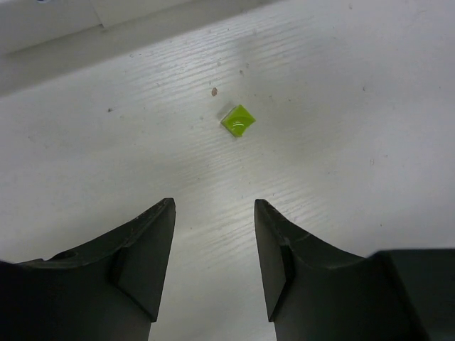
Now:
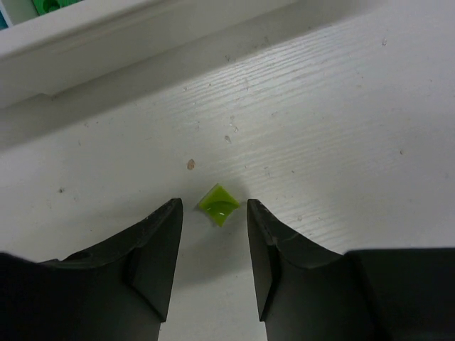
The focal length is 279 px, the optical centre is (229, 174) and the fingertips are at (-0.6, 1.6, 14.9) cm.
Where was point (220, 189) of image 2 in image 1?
[241, 108]
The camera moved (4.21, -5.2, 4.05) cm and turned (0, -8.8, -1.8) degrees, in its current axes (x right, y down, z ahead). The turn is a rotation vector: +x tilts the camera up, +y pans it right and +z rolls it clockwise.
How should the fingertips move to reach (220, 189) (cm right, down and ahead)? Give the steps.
In image 1: (241, 108)
Lens distortion: small
With the camera's turn undone = (241, 108) rotated by (0, 8.8, 1.8) degrees = (287, 108)
Parallax in y = 108 - 189 = -81 px
Pixels from centre = 108 - 174 = -66 px
Depth = (focal length · move down - pixels from centre · move ahead) / parallax = (279 · (-5.2) - (-66) · 4.05) / (-81) = (-1450.8 - (-267.3)) / (-81) = -1183.5 / (-81) = 14.6 cm
Right of the camera = (x - centre x) · depth / focal length = (220 - 229) · 14.6 / 279 = -0.5 cm
Down from the camera = (y - centre y) · depth / focal length = (189 - 174) · 14.6 / 279 = 0.8 cm
Offset = (right, down, depth) - fingertips = (-0.5, 0.8, 14.6) - (-0.6, 1.6, 14.9) = (0.1, -0.8, -0.3) cm
Between the fingers? yes
